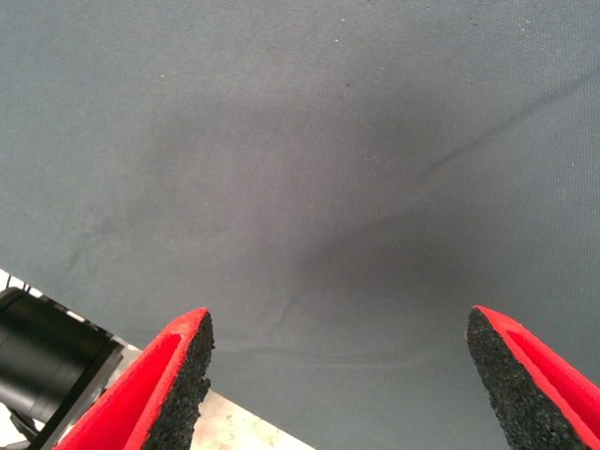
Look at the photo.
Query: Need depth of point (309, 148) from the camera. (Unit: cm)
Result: Somewhere near 18.4 cm.
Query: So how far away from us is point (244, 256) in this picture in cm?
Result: Around 21.3 cm.
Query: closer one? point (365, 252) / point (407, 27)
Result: Should be point (407, 27).
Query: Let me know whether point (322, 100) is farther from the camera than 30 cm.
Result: no
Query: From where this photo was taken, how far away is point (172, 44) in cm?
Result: 17.1 cm or so.
